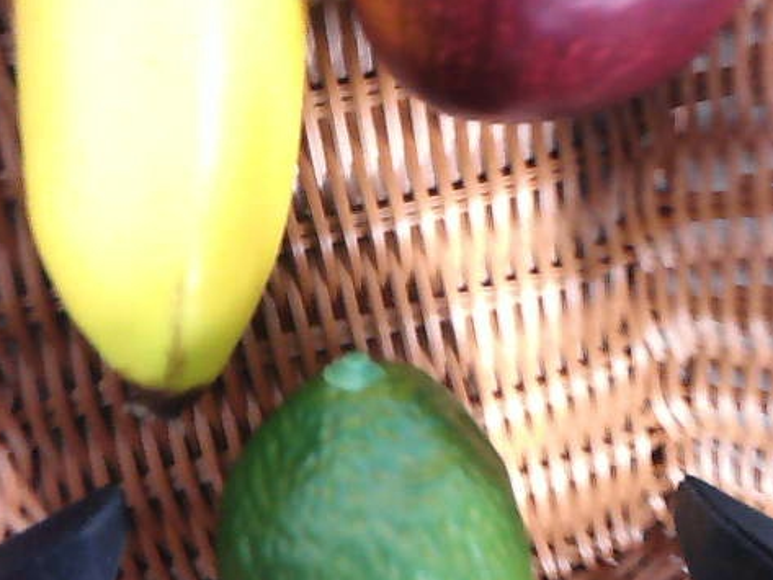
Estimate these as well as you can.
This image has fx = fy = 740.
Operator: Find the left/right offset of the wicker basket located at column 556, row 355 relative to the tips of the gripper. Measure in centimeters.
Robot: From here, 3.3 cm to the right.
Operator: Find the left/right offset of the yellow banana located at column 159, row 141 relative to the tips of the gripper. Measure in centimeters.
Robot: From here, 3.5 cm to the left.
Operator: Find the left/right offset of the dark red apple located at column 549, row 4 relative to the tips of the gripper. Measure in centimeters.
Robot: From here, 1.8 cm to the right.
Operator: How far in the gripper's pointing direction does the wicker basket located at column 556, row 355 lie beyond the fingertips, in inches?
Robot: About 1.8 in, forward only.
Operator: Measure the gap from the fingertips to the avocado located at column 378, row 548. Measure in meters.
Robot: 0.015 m in a straight line.
